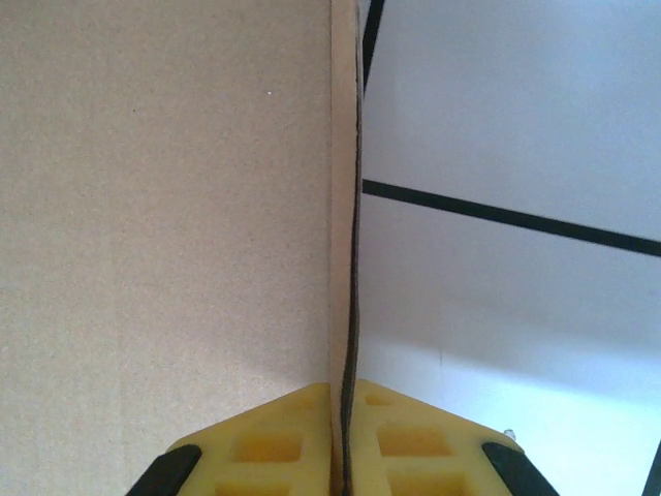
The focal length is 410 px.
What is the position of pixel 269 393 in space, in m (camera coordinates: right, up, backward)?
(-0.019, -0.044, -0.127)

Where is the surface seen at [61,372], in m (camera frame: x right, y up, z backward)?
(-0.095, -0.042, -0.142)

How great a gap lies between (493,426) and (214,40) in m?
0.138

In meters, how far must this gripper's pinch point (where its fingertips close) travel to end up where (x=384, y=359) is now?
0.029

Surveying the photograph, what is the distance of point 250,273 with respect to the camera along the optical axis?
124 millimetres

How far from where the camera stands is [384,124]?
0.113 m

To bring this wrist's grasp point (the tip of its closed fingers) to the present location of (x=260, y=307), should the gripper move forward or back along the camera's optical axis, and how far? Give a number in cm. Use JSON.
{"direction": "forward", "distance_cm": 3.1}

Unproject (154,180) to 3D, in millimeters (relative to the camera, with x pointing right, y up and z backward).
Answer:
(-55, 23, -128)

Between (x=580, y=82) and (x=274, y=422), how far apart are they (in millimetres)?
108

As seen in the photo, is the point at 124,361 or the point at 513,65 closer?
the point at 513,65

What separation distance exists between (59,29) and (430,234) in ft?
0.440

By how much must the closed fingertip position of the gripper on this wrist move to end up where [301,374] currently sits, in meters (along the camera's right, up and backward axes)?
(-0.011, -0.003, -0.031)

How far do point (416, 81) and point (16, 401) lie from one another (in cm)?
17.5

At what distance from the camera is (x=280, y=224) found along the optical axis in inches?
4.75

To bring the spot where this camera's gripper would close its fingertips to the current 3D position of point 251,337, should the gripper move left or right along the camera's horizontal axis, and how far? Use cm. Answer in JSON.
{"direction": "left", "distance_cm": 2.6}

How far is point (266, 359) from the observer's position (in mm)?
126

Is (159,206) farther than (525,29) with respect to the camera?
Yes

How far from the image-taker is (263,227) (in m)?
0.122

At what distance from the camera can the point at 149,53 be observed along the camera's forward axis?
0.408 feet

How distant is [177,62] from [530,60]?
10.0 cm

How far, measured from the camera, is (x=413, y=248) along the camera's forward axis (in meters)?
0.114

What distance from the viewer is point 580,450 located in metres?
0.110

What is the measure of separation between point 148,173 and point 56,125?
0.123 ft

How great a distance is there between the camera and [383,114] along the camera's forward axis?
11.2 cm

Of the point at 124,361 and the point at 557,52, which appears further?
the point at 124,361
